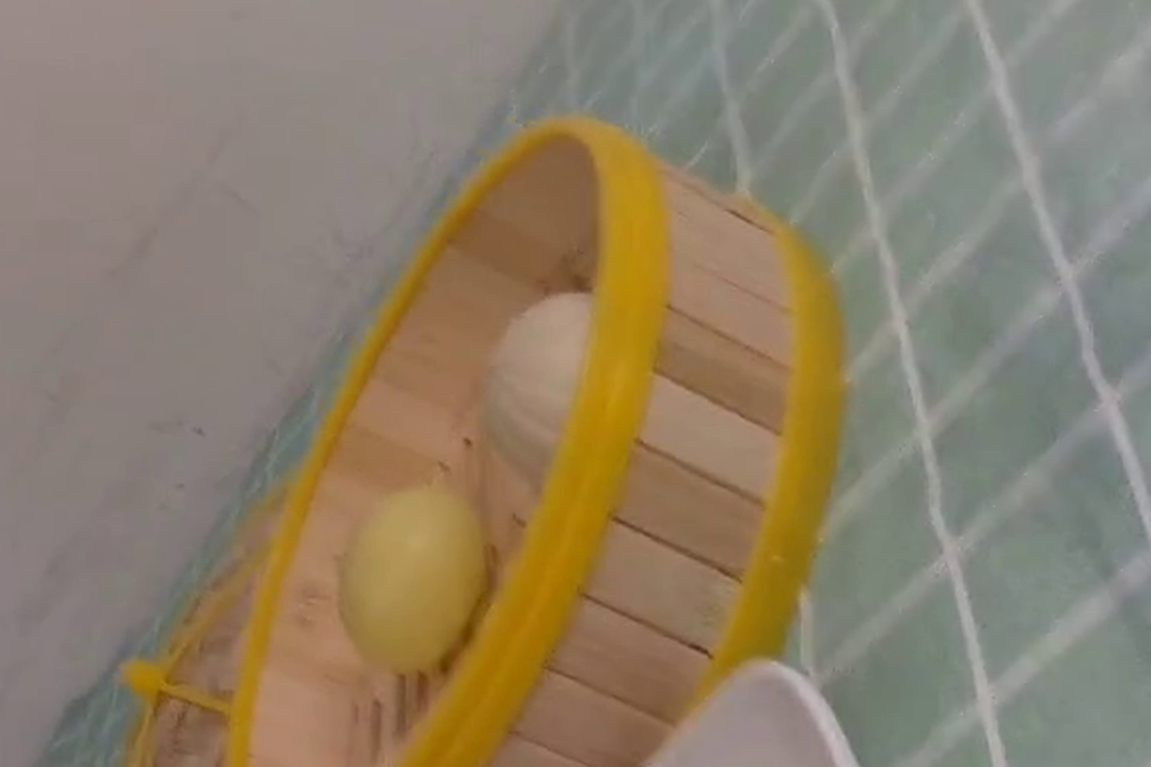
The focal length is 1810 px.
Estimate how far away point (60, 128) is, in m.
0.86
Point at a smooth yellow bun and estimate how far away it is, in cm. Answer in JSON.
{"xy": [416, 580], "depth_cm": 52.6}
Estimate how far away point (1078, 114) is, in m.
0.41
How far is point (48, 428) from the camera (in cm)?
100.1
